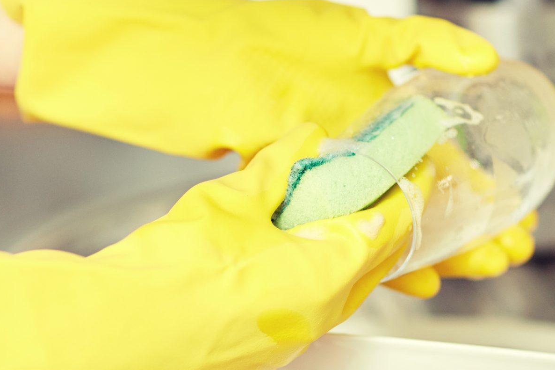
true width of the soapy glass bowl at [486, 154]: 8.2 cm
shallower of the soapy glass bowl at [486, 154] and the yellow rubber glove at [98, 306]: the yellow rubber glove
